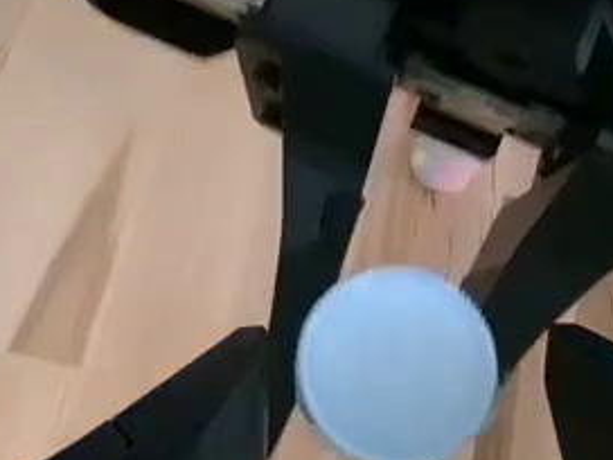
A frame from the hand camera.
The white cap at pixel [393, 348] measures 2.6 centimetres across.
